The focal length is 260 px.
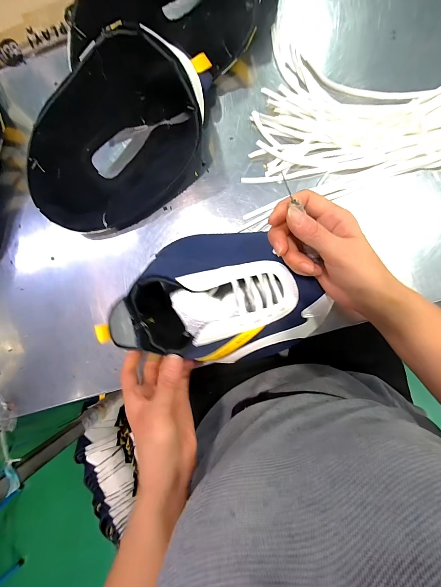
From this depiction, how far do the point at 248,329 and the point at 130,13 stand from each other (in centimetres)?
39.9

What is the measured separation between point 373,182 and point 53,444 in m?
0.72

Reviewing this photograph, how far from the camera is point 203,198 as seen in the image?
0.35 meters

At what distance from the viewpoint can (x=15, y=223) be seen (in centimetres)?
37.7

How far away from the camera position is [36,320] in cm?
36.9

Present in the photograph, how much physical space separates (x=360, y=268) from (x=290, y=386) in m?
0.22

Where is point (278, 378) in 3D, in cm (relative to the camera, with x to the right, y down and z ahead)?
(8.8, 12.9, 40.3)

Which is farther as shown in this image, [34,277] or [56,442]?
[56,442]

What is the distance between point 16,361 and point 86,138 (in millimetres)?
320

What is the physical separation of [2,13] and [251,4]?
36.3 centimetres

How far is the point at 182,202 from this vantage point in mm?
349

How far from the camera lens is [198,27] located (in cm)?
33.7

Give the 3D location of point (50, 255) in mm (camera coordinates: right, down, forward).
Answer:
(-238, -53, 370)

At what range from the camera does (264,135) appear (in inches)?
13.26

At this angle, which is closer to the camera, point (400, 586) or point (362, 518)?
point (400, 586)

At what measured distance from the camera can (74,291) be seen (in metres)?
0.36

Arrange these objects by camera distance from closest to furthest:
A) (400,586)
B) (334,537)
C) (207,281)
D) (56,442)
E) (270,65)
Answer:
(400,586), (334,537), (207,281), (270,65), (56,442)

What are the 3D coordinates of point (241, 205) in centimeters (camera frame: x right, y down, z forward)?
(2.7, -11.3, 33.9)

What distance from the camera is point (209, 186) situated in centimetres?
34.7

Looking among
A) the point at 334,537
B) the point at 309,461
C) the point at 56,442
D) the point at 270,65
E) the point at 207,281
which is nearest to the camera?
the point at 334,537

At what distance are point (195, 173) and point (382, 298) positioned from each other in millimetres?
266

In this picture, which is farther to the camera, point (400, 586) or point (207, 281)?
point (207, 281)

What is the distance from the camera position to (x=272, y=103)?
0.34 metres
